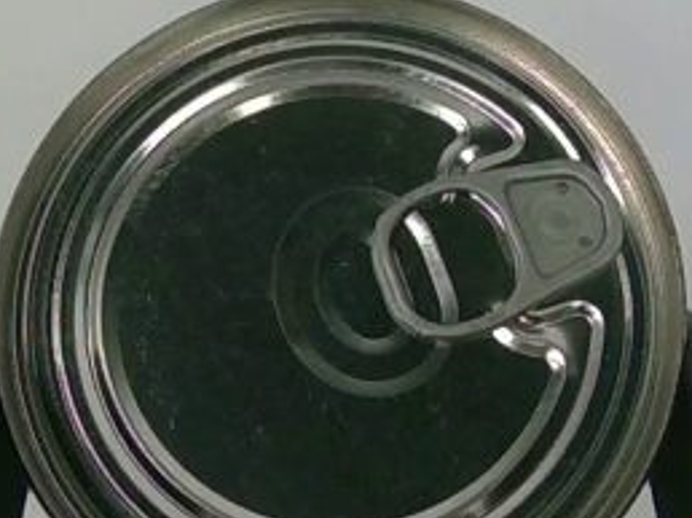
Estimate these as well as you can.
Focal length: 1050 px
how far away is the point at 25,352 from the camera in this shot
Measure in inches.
As far as I can tell, the point at 25,352 is 5.0 in from the camera.
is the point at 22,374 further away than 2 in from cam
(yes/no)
Yes.
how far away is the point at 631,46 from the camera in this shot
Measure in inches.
The point at 631,46 lies at roughly 11.6 in from the camera.
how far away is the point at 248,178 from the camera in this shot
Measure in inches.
Measured from the camera, the point at 248,178 is 5.0 in away.
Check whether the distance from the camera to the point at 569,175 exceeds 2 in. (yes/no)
Yes.
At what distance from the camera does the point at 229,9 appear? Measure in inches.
Looking through the camera, the point at 229,9 is about 5.0 in away.
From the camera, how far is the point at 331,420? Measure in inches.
The photo places the point at 331,420 at a depth of 5.0 in.
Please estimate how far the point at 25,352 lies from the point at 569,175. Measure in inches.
As the crow flies, the point at 25,352 to the point at 569,175 is 2.7 in.
